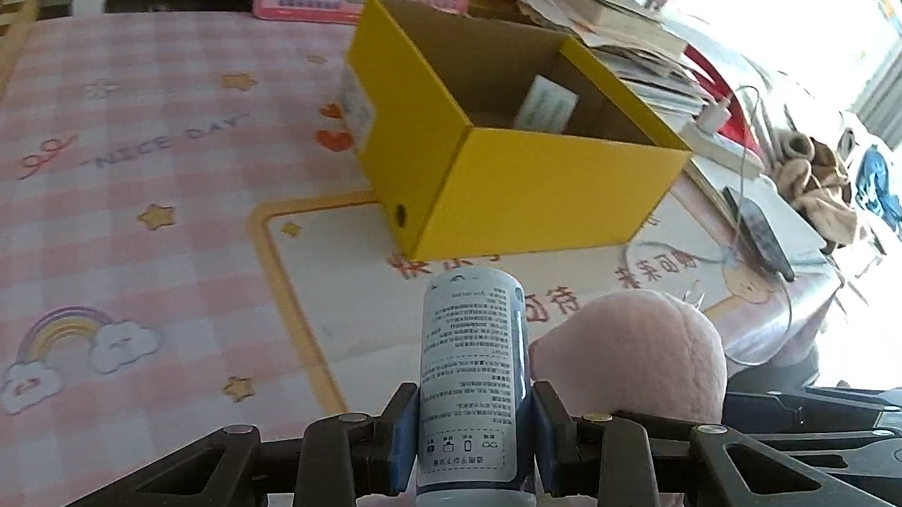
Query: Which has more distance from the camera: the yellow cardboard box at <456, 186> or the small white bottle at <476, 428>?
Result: Looking at the small white bottle at <476, 428> and the yellow cardboard box at <456, 186>, the one further back is the yellow cardboard box.
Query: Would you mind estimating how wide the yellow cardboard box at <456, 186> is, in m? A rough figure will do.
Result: The estimated width of the yellow cardboard box at <456, 186> is 0.30 m.
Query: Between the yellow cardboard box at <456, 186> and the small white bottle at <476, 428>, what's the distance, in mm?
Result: Between the yellow cardboard box at <456, 186> and the small white bottle at <476, 428>, the distance is 230 mm.
